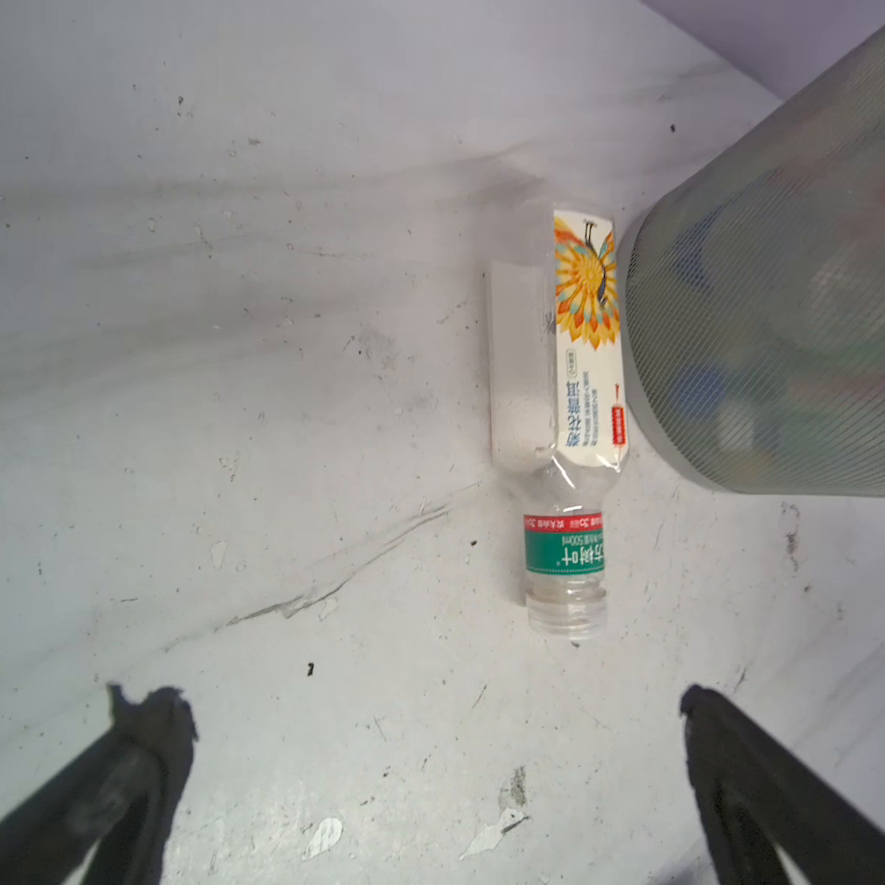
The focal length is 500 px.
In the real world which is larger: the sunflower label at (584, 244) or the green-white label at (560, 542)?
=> sunflower label
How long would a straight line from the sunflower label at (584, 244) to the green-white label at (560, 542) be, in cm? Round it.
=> 14
